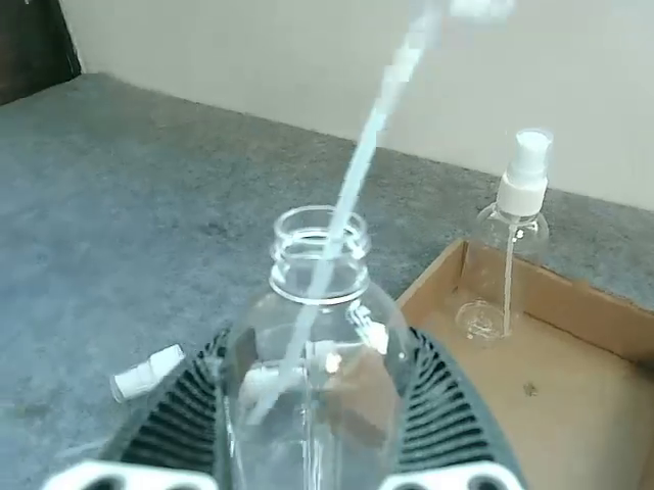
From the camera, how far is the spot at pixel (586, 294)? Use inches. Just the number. 11.1
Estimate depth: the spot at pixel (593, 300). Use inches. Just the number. 11.1
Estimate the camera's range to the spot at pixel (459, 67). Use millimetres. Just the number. 428
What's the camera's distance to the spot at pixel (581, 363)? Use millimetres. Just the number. 285
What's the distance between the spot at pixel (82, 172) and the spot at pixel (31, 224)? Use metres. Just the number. 0.087
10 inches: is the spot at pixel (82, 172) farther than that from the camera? yep
